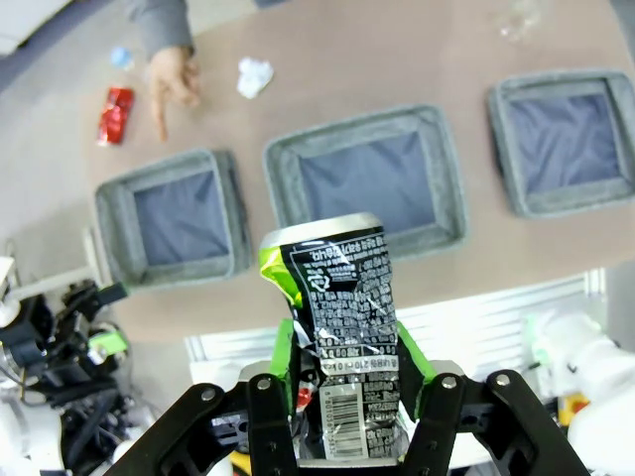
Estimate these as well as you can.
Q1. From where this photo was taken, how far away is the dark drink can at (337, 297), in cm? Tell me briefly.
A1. Maybe 12.3 cm.

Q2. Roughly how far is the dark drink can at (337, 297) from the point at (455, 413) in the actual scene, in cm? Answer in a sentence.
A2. I'd say 5.6 cm.

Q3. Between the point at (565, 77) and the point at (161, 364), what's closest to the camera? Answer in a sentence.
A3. That's the point at (565, 77).

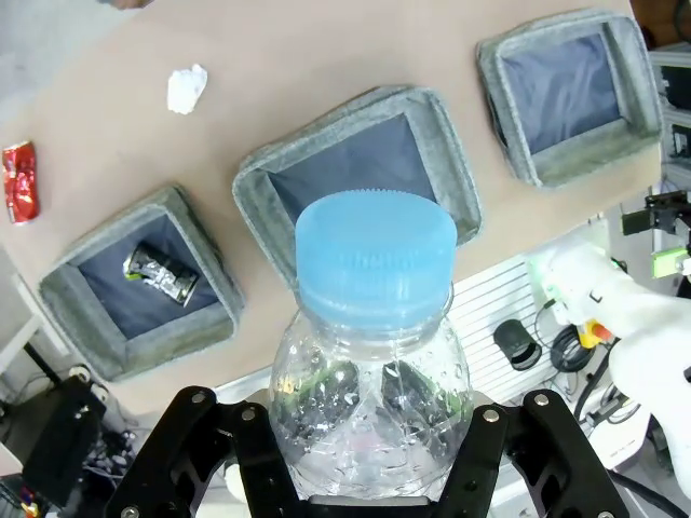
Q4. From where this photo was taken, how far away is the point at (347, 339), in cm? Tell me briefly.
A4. Maybe 8.7 cm.

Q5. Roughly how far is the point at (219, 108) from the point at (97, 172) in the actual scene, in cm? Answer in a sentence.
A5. I'd say 19.8 cm.

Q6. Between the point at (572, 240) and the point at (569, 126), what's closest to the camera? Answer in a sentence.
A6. That's the point at (569, 126).

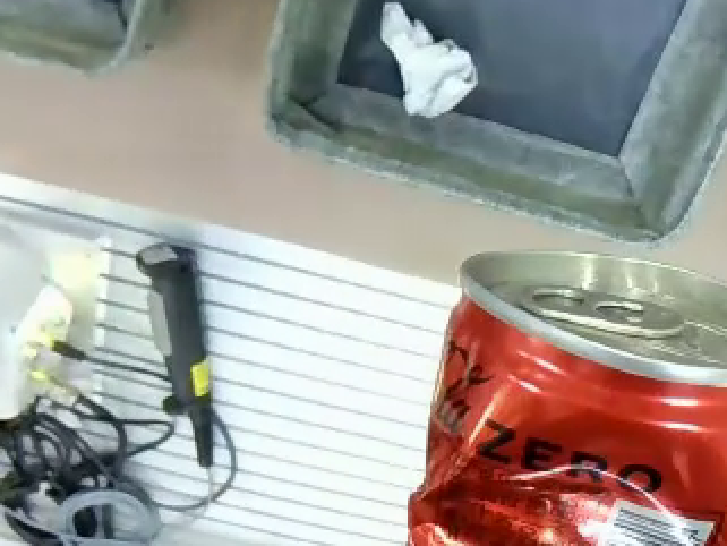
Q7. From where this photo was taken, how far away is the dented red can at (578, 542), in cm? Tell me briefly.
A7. Maybe 10.2 cm.

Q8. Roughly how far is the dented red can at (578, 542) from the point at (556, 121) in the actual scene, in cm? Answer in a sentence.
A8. I'd say 50.3 cm.

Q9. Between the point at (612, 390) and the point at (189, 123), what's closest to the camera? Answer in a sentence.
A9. That's the point at (612, 390).

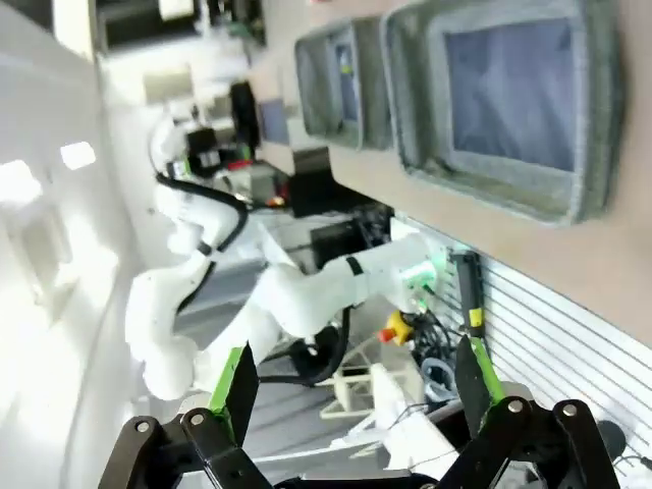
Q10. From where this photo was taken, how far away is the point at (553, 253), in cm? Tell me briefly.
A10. Maybe 36.0 cm.

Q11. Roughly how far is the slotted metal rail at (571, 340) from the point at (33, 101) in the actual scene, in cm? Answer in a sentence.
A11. I'd say 373.5 cm.

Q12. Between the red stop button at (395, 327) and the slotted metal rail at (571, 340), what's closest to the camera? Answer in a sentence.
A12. That's the slotted metal rail.

